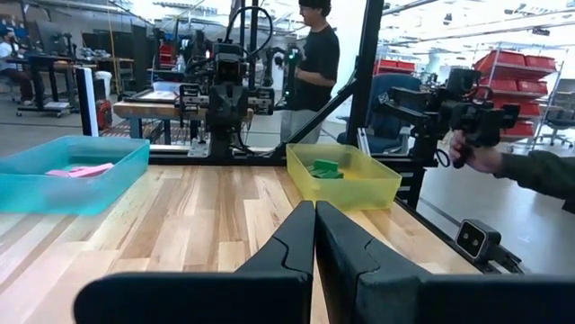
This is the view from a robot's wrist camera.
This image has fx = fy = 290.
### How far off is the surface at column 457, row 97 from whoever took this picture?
Depth: 745 millimetres.

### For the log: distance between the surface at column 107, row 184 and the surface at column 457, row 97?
They're about 813 millimetres apart.

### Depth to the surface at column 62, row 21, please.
It's 4130 millimetres away.

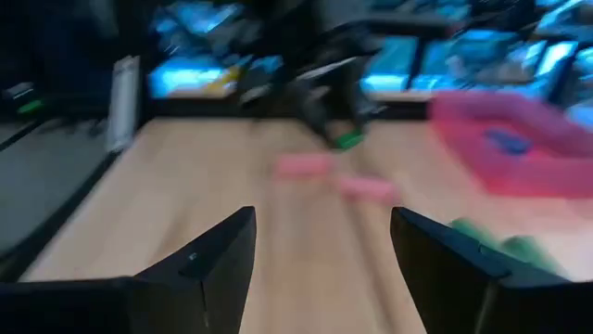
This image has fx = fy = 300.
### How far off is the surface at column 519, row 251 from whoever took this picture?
Depth: 315 millimetres.

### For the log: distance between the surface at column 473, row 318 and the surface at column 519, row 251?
They're about 318 millimetres apart.

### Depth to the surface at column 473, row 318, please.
It's 65 millimetres away.

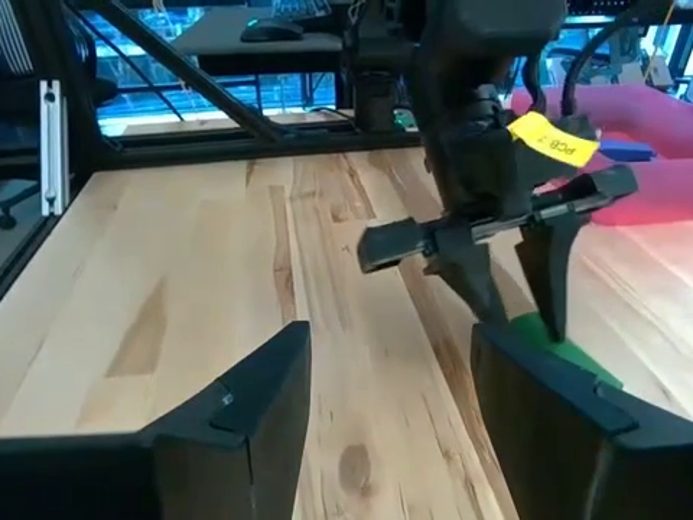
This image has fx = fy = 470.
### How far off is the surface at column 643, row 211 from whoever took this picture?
Depth: 433 millimetres.

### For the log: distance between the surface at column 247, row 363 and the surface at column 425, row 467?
They're about 194 millimetres apart.

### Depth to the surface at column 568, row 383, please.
It's 74 millimetres away.

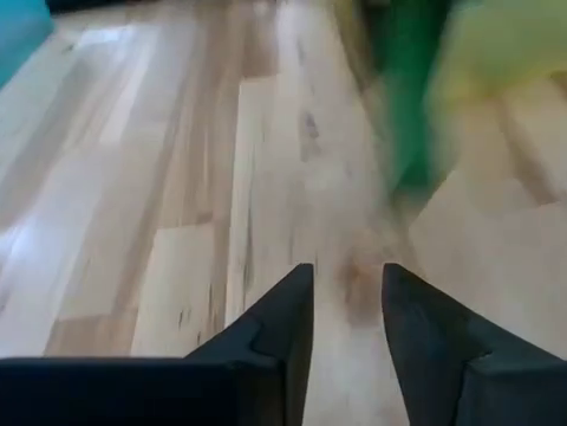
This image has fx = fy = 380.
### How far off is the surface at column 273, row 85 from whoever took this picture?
Depth: 302 millimetres.

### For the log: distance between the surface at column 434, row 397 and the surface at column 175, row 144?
They're about 243 millimetres apart.

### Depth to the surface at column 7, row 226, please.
It's 250 millimetres away.

